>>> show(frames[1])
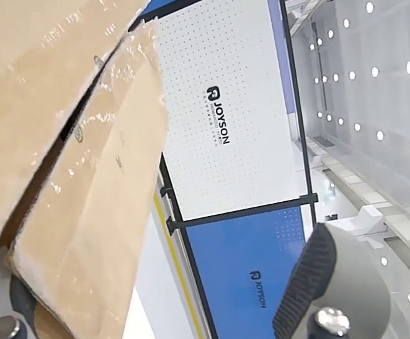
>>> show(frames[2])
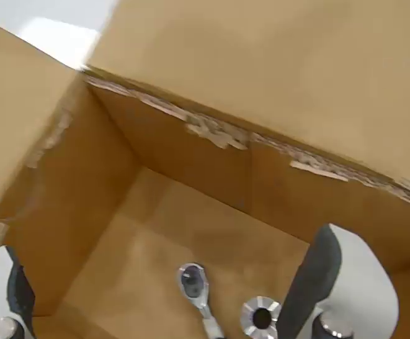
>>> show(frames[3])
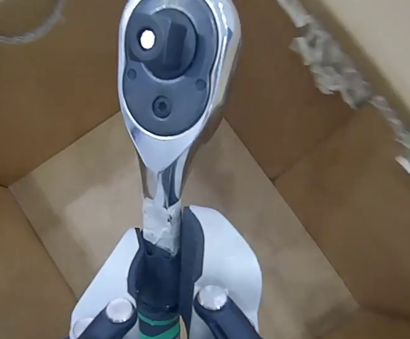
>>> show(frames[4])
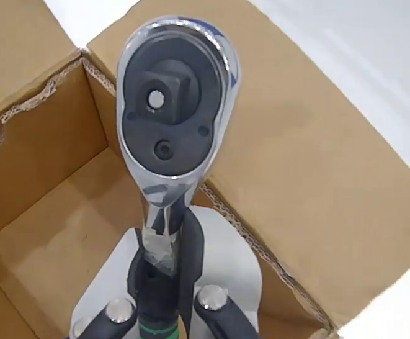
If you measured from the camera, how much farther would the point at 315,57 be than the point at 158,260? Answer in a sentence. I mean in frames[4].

The front-to-back separation from the point at 158,260 back to the point at 315,57 is 4.0 feet.

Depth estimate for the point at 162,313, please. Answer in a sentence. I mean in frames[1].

Judging by eye, the point at 162,313 is 6.4 feet from the camera.

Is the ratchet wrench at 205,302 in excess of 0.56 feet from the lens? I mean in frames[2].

yes

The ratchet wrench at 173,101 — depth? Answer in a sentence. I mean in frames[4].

The scene depth at the ratchet wrench at 173,101 is 0.3 feet.

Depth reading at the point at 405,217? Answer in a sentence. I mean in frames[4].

Relative to the camera, the point at 405,217 sits at a depth of 0.8 feet.

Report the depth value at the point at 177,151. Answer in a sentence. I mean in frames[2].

The depth of the point at 177,151 is 0.9 feet.

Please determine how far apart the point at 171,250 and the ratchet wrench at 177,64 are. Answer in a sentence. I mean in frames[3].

The straight-line distance between the point at 171,250 and the ratchet wrench at 177,64 is 0.2 feet.

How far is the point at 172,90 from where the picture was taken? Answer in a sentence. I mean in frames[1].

The picture puts the point at 172,90 at a depth of 7.6 feet.

